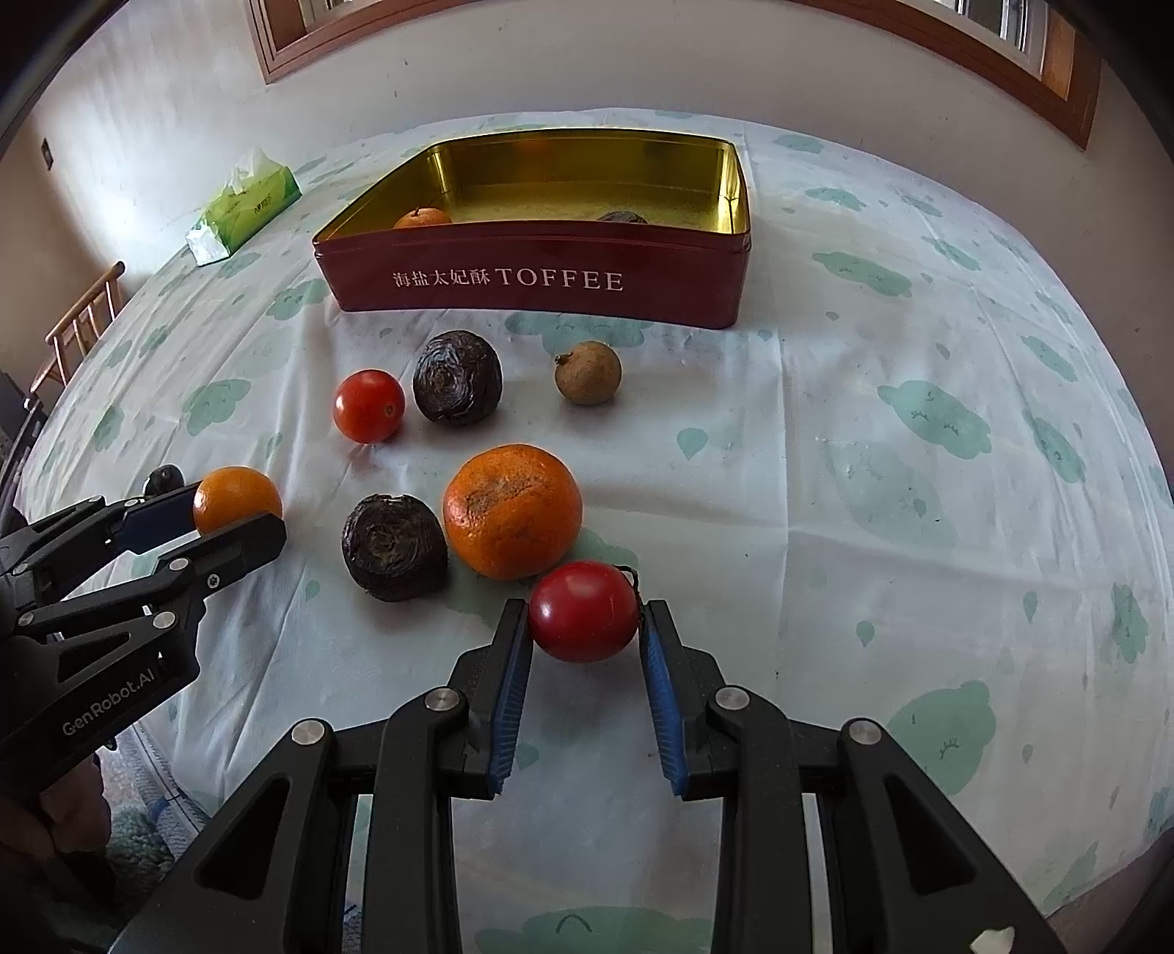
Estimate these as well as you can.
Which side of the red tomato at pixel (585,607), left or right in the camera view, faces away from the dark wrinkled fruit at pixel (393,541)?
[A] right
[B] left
A
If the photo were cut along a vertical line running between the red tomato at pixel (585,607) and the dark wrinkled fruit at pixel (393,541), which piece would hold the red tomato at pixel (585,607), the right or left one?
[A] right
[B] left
A
